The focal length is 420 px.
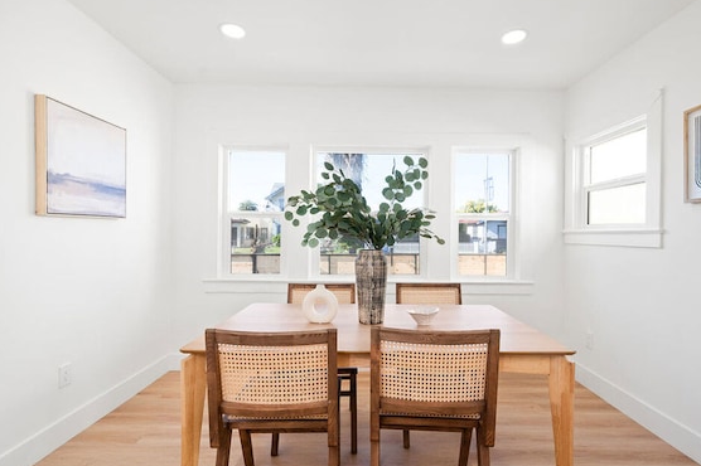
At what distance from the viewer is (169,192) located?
3738mm

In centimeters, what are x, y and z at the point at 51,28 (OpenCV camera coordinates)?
(-164, -113, 238)

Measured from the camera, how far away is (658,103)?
257 centimetres

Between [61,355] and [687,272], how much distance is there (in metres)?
3.61

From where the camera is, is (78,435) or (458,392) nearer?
(458,392)

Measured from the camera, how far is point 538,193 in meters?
3.71

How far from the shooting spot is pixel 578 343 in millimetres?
3453

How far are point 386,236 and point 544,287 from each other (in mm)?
2326

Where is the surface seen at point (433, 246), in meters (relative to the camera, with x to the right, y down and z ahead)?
(0.75, 0.12, 3.75)

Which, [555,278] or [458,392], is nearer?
[458,392]

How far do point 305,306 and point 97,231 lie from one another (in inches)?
65.3

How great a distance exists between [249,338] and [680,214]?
2.52m

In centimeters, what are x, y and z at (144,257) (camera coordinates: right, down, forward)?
(-160, 19, 336)

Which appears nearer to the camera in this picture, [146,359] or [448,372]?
[448,372]

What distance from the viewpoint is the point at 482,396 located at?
1.54 metres

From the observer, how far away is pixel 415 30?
269 centimetres

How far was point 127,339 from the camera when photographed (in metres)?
3.13

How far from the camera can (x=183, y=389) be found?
5.35 ft

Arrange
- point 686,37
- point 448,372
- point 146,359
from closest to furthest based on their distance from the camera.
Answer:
point 448,372 → point 686,37 → point 146,359

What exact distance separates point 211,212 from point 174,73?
1.18 m

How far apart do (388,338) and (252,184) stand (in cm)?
275

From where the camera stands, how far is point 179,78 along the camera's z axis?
12.0 feet

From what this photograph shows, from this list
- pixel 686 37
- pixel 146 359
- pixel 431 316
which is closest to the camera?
pixel 431 316
